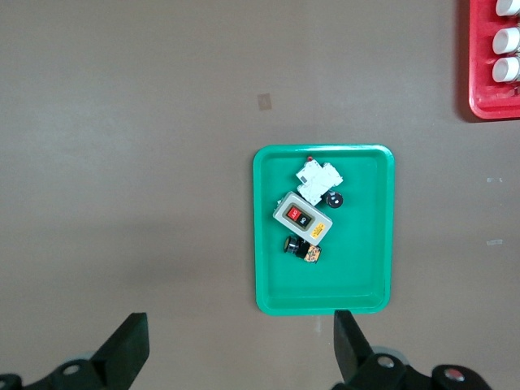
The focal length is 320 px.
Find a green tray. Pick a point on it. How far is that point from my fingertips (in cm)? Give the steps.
Where the fingertips would meet: pixel (242, 317), depth ≈ 16.4 cm
Green tray: pixel (349, 279), depth ≈ 63.6 cm
Forward = object depth − fingertip depth = 63.6 − 16.4 = 47.2 cm
Right of the fingertips ≈ 18.7 cm
Down from the fingertips ≈ 10.3 cm
Distance = √(forward² + right² + down²) = √(47.2² + 18.7² + 10.3²) = 51.8 cm
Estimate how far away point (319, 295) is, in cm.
64.1
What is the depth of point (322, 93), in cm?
59.1
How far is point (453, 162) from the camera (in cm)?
61.0
